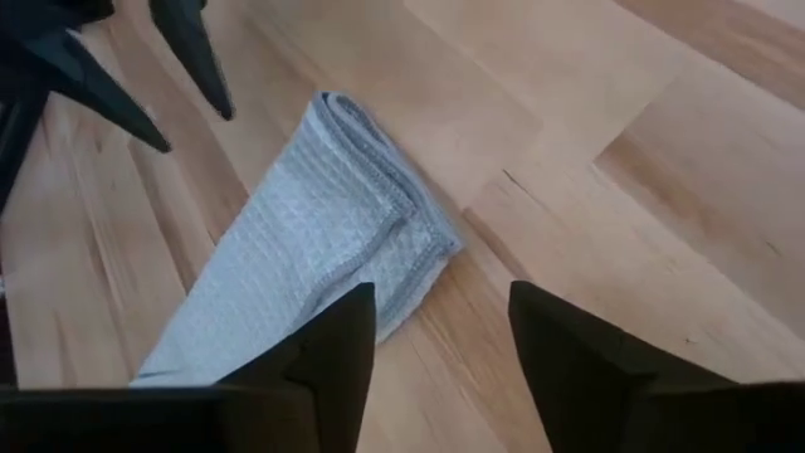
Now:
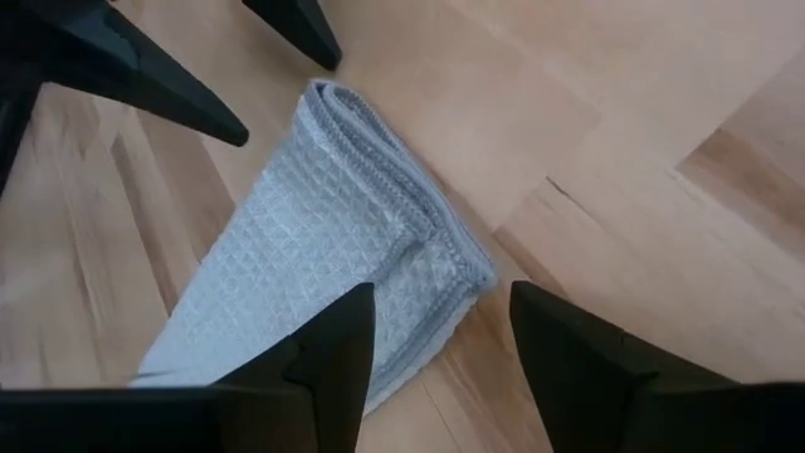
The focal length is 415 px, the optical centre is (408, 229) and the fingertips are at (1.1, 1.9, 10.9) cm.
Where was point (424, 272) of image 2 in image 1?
[407, 242]
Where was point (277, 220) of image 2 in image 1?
[287, 205]
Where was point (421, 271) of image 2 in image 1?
[405, 241]
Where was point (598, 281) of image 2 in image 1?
[538, 248]
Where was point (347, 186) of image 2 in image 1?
[347, 176]
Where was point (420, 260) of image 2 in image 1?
[404, 234]
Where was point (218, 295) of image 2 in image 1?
[234, 268]
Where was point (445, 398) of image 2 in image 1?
[423, 342]
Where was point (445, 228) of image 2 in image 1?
[424, 208]
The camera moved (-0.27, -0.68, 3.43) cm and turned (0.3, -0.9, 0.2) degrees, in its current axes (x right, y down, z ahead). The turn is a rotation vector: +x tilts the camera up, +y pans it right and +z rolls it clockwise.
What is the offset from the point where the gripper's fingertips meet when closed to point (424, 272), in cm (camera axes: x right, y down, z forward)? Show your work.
Match in image 1: (407, 242)
Lens distortion: small
Without the rotation = (407, 242) rotated by (-0.3, 0.9, -0.2) degrees = (414, 244)
Disparity in y = 244 - 272 = -28 px
Pixels from centre = 244 - 229 = 15 px
Depth = (focal length · move down - pixels from centre · move ahead) / disparity = (415 · (-0.68) - 15 · 3.43) / (-28) = (-282.2 - 51.45) / (-28) = -333.65 / (-28) = 11.9 cm
Right of the camera = (x - centre x) · depth / focal length = (424 - 408) · 11.9 / 415 = 0.5 cm
Down from the camera = (y - centre y) · depth / focal length = (272 - 229) · 11.9 / 415 = 1.2 cm
Offset = (right, down, depth) - fingertips = (0.5, 1.2, 11.9) - (1.1, 1.9, 10.9) = (-0.6, -0.7, 1.0) cm
Is that point where the fingertips would close? maybe
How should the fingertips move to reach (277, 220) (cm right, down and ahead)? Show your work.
Match in image 1: (287, 205)
Lens distortion: small
Without the rotation = (287, 205) rotated by (-0.3, 0.9, -0.2) degrees = (294, 208)
Disparity in x = 294 - 277 = 17 px
Pixels from centre = 294 - 408 = -114 px
Depth = (focal length · move right - pixels from centre · move ahead) / disparity = (415 · (-0.27) - (-114) · 3.43) / 17 = (-112.05 - (-391.02)) / 17 = 278.97 / 17 = 16.4 cm
Right of the camera = (x - centre x) · depth / focal length = (277 - 408) · 16.4 / 415 = -5.2 cm
Down from the camera = (y - centre y) · depth / focal length = (220 - 229) · 16.4 / 415 = -0.4 cm
Offset = (right, down, depth) - fingertips = (-5.2, -0.4, 16.4) - (1.1, 1.9, 10.9) = (-6.3, -2.3, 5.5) cm
Is that point where the fingertips would close? no
